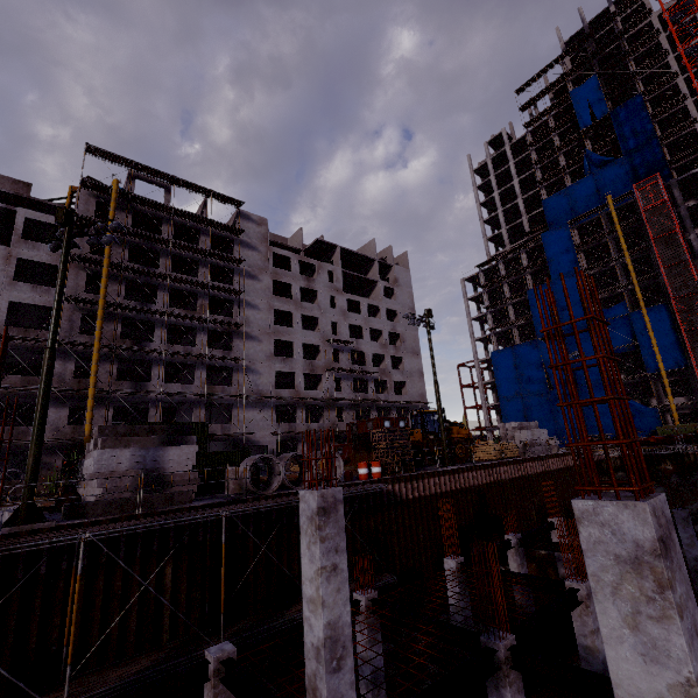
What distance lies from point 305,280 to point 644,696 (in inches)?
1994

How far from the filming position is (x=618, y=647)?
124 inches

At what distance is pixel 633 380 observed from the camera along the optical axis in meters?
47.9

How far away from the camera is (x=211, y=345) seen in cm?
4820

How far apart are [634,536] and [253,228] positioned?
50.4m

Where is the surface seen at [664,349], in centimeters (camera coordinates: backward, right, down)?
(-4416, 3802, -1)

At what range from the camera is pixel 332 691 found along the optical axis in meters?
6.06

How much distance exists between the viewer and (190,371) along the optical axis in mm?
41682

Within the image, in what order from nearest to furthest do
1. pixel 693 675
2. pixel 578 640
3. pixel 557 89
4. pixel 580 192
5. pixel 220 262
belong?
pixel 693 675, pixel 578 640, pixel 220 262, pixel 580 192, pixel 557 89

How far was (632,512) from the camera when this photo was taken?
317cm

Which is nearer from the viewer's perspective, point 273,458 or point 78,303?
point 273,458

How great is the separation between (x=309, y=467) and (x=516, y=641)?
298 inches

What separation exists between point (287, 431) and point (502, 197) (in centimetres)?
6227

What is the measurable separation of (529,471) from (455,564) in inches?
680

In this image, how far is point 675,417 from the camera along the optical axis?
41.7 m

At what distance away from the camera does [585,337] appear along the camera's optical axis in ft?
167

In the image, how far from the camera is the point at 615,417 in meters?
3.39

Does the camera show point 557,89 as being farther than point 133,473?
Yes

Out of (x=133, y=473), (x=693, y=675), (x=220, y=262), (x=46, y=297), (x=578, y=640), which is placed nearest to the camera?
(x=693, y=675)

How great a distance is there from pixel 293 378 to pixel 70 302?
2642 cm

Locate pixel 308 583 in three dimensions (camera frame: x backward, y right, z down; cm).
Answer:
(-668, -72, 417)

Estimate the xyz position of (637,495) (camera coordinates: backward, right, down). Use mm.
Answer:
(-3205, 2517, 1277)

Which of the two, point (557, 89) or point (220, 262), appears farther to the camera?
point (557, 89)
